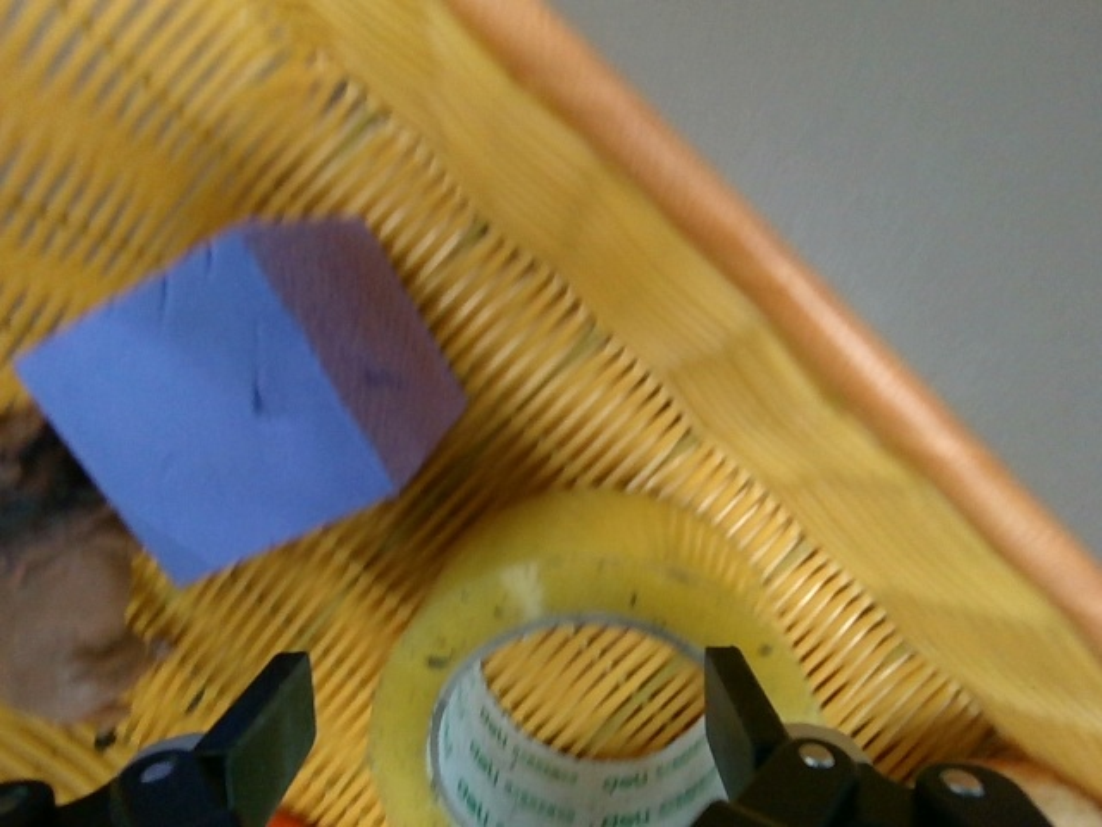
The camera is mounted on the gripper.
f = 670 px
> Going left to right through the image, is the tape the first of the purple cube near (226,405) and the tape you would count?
No
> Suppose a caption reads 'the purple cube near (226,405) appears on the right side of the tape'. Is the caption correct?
No
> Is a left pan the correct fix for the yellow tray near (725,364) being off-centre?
No
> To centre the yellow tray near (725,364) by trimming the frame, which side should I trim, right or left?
Left
